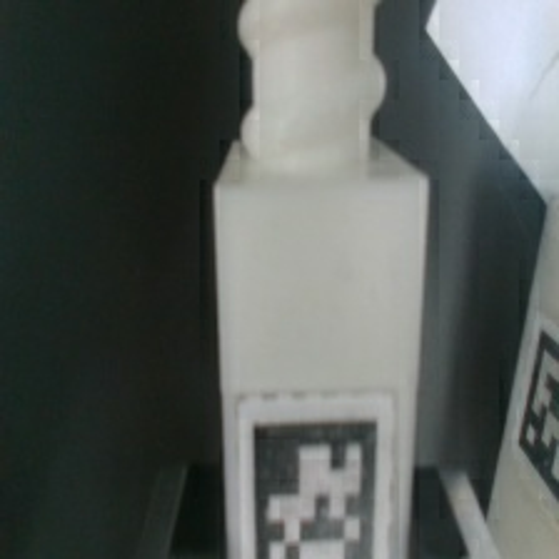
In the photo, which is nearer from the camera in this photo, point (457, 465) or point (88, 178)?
point (88, 178)

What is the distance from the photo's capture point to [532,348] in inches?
4.29

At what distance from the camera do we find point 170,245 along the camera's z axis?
0.10 m

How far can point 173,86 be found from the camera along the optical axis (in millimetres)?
97

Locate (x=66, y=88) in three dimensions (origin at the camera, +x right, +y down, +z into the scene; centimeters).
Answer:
(-5.2, -2.5, 9.5)

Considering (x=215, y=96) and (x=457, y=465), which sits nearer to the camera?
(x=215, y=96)

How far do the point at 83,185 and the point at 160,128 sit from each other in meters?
0.02

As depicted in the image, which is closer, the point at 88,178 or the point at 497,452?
the point at 88,178

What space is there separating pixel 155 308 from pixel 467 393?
90 millimetres

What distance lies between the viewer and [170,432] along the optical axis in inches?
4.37

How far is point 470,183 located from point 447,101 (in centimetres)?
1.4

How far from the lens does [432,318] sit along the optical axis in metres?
0.11

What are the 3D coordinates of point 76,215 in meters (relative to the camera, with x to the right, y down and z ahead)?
(-0.052, -0.008, 0.100)

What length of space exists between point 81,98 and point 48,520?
0.07 m

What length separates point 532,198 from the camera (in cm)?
10.9

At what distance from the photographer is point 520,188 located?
0.11 meters

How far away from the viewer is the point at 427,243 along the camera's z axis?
0.355 feet

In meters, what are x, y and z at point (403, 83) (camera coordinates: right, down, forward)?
(0.031, -0.028, 0.101)

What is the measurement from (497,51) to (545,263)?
0.113 feet

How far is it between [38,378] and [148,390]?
0.03 m

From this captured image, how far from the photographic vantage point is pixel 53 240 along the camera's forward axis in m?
0.10
